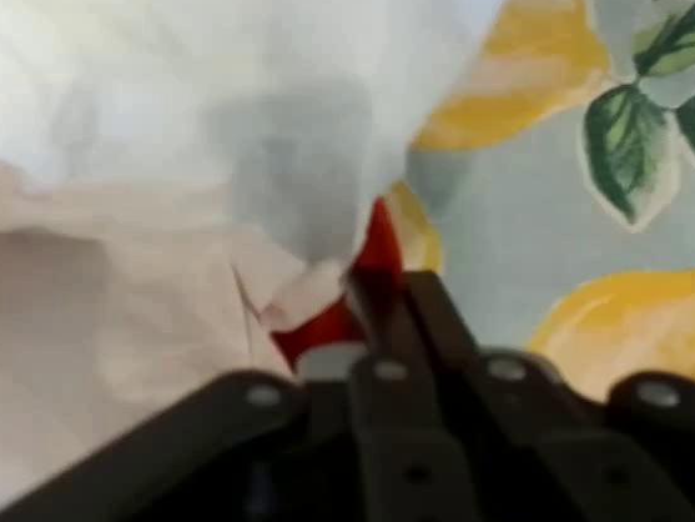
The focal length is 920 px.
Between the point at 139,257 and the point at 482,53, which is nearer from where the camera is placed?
the point at 139,257

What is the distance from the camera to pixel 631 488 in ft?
0.328

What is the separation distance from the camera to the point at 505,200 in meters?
0.239

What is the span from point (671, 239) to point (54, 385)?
6.24 inches

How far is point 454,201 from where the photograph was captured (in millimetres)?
239

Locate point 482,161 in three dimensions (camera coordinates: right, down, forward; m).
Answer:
(0.033, -0.025, 0.235)

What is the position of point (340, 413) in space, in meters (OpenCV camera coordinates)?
(-0.001, 0.021, 0.127)

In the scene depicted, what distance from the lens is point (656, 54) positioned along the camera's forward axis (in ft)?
0.739

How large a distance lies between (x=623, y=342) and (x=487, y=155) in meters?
0.063

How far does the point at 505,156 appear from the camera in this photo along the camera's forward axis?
23.5cm

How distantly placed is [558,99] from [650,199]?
0.114 ft

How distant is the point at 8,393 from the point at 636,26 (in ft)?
0.538

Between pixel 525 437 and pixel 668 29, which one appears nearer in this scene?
pixel 525 437

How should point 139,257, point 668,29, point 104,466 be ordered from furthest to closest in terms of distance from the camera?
1. point 668,29
2. point 139,257
3. point 104,466

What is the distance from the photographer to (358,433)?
4.21 inches

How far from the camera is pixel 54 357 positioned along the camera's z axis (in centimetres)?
16.0

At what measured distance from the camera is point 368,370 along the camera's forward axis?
5.11 inches

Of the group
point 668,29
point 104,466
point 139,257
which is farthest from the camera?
point 668,29

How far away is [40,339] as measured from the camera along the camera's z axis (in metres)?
0.161

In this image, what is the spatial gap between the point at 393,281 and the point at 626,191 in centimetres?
9.8

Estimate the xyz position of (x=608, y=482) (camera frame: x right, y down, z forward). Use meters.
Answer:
(0.027, 0.023, 0.101)
